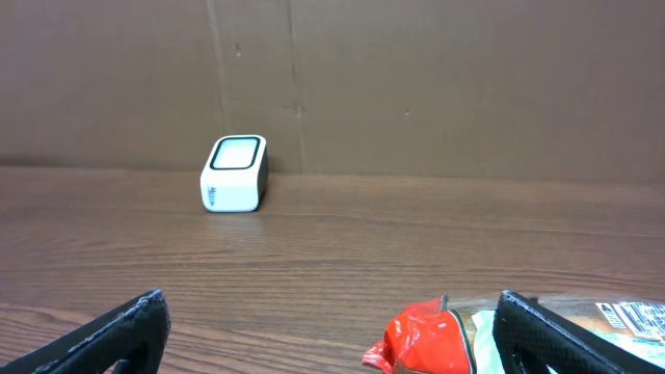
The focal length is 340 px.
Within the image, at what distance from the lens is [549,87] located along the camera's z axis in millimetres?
524

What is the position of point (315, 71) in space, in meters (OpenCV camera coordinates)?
(-0.024, -0.197, 0.579)

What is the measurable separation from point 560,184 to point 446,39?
0.309 m

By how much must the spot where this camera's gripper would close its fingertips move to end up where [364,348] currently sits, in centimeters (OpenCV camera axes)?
(3.1, 11.0, 20.3)

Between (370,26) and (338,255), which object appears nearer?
(338,255)

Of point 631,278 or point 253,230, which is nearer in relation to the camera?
point 631,278

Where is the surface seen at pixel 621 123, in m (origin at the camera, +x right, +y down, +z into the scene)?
(0.460, -0.098, 0.525)

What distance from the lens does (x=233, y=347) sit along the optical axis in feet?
0.999

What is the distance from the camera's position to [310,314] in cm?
33.7

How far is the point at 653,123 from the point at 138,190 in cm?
86.8

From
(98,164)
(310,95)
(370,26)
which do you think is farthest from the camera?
(98,164)

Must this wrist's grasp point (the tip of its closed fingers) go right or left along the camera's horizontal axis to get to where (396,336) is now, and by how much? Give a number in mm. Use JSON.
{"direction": "right", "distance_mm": 48}

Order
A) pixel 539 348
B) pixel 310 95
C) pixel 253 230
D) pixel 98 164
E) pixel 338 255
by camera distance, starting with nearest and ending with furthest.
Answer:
pixel 539 348
pixel 338 255
pixel 253 230
pixel 310 95
pixel 98 164

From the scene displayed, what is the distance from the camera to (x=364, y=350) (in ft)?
0.971

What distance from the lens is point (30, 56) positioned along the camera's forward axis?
67.1 centimetres

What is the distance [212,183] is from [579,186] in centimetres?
59.8

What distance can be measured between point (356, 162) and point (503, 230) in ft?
0.918

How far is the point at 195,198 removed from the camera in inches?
22.81

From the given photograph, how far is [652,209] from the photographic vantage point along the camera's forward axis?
19.04 inches

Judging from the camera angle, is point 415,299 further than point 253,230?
No

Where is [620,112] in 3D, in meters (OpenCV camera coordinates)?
(0.454, -0.113, 0.520)

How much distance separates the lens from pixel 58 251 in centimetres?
45.4

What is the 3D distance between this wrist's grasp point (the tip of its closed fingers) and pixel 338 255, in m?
0.331

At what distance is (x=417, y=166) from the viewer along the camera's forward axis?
2.027 ft

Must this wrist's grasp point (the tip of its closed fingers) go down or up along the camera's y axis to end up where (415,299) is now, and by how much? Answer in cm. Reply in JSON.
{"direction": "down", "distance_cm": 8.3}

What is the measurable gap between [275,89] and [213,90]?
4.84 inches

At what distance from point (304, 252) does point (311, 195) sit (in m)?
0.158
